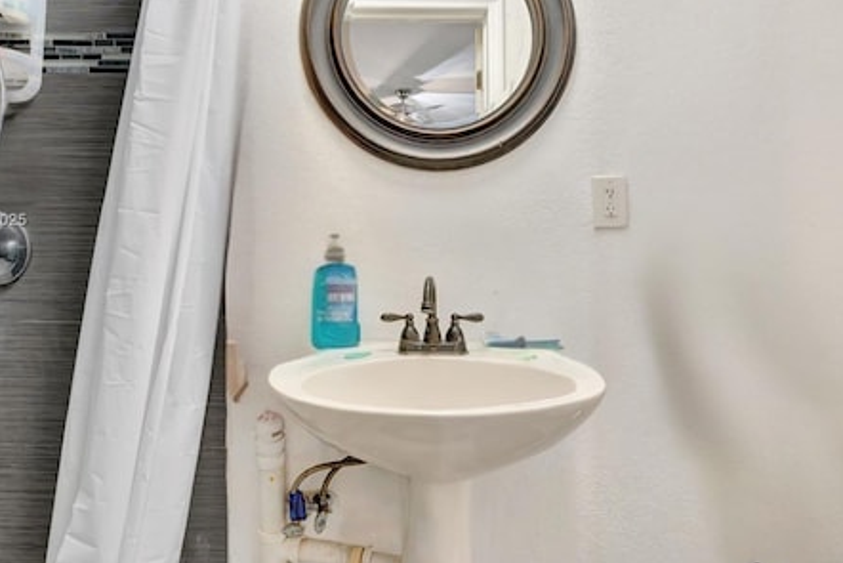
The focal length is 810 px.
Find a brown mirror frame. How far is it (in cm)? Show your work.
Location: (342, 69)
Edge pixels: (302, 8), (573, 60)
Span in the image = √((573 − 302)² + (60 − 8)²) = 276 px
Actual span ≈ 57.5 cm
Distance from the camera = focal length × actual span ÷ span in the image = 810 × 57.5 ÷ 276 = 168.8 cm
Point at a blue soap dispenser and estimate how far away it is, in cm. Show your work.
Location: (334, 300)
Edge pixels: (334, 233), (334, 348)
Span in the image = 348 − 233 = 115 px
Actual span ≈ 23.0 cm
Distance from the camera = focal length × actual span ÷ span in the image = 810 × 23.0 ÷ 115 = 162.0 cm
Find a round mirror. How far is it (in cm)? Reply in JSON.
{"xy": [437, 33], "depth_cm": 168.8}
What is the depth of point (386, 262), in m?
1.700
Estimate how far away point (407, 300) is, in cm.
169.3
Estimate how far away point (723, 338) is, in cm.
169.9
